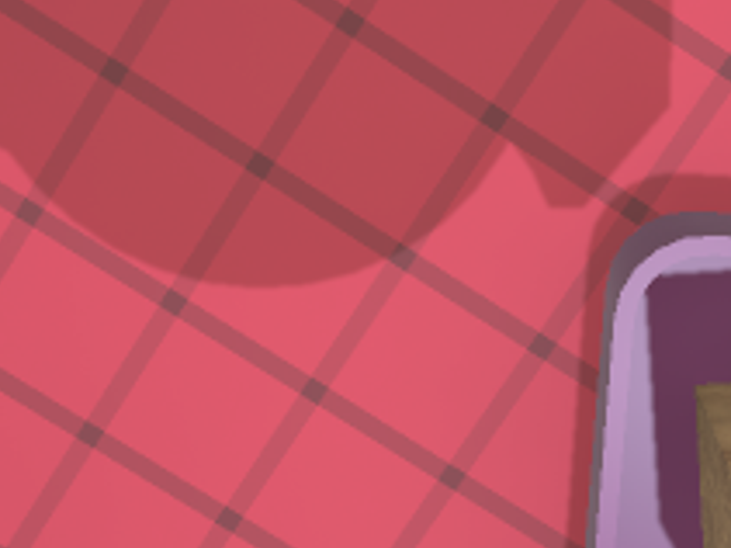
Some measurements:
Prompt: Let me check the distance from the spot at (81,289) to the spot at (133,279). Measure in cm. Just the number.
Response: 0.9

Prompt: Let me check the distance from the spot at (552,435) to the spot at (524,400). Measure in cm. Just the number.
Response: 0.8

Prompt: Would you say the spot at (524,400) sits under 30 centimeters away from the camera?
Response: Yep

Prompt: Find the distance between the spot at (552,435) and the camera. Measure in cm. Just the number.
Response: 21.3

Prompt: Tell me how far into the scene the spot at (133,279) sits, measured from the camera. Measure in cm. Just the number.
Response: 21.7

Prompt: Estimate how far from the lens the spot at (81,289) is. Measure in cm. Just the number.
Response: 21.8

